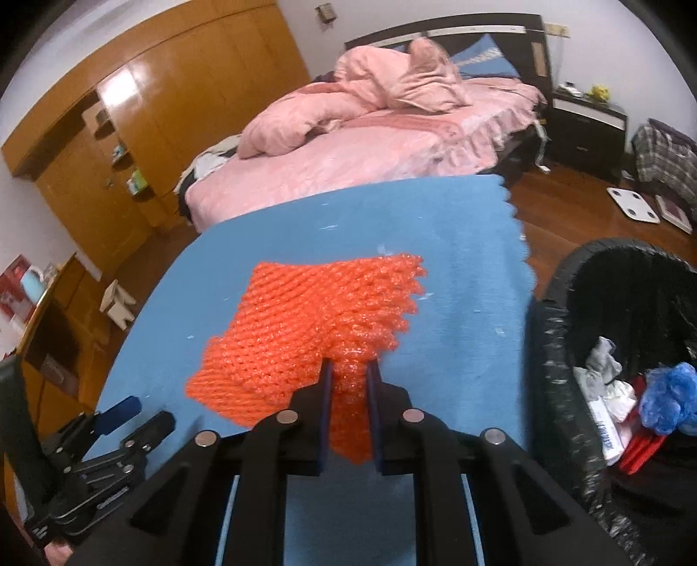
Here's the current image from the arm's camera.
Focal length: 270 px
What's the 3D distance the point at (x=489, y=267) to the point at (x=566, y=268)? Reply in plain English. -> The point at (x=489, y=267) and the point at (x=566, y=268) are 74 millimeters apart.
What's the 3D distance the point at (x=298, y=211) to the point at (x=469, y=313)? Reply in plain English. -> The point at (x=298, y=211) and the point at (x=469, y=313) are 305 millimeters apart.
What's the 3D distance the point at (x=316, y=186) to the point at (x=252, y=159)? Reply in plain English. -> The point at (x=316, y=186) and the point at (x=252, y=159) are 703 millimeters apart.
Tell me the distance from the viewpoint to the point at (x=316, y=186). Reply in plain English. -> The depth of the point at (x=316, y=186) is 574 millimeters.
